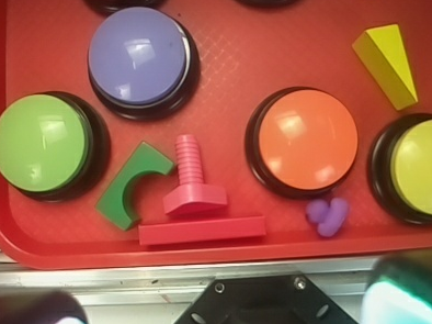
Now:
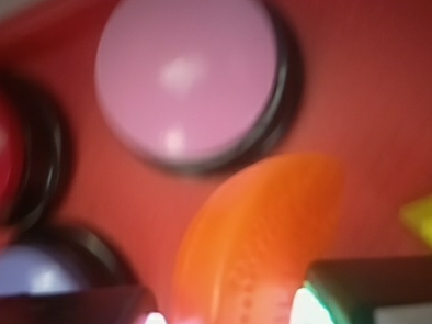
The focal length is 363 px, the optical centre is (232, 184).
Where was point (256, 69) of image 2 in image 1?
out of view
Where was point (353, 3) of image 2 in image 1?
out of view
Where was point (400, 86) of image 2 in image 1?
out of view
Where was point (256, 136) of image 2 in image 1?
out of view
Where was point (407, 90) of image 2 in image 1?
out of view
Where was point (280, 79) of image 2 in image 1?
out of view
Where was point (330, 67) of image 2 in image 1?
out of view
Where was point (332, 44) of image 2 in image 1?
out of view
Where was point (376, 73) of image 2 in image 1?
out of view
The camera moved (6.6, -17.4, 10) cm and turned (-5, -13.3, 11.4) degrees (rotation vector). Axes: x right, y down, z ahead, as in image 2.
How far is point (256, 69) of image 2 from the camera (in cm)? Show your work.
Same point in image 1: out of view, so can't triangulate
Estimated depth ≈ 13.5 cm
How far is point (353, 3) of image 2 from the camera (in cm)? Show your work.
Same point in image 1: out of view, so can't triangulate
Estimated depth ≈ 15.4 cm
